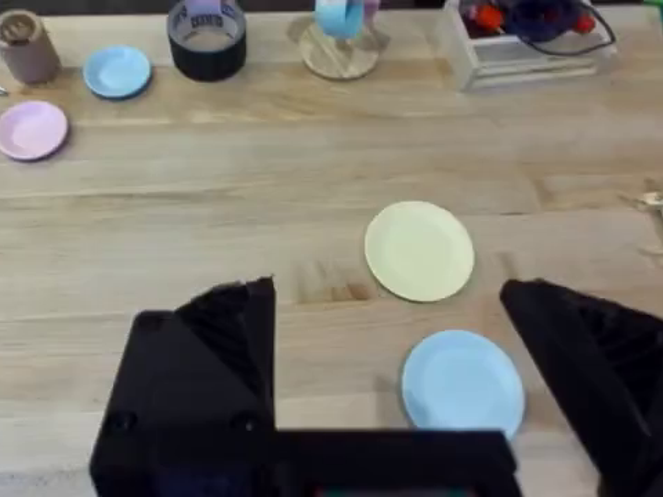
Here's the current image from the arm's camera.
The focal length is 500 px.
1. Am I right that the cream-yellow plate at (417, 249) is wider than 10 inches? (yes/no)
no
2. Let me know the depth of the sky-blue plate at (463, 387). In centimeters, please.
approximately 47.8 centimeters
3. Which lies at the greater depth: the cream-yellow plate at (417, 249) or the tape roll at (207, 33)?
the tape roll
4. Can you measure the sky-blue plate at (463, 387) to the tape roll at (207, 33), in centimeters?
approximately 50.8 centimeters
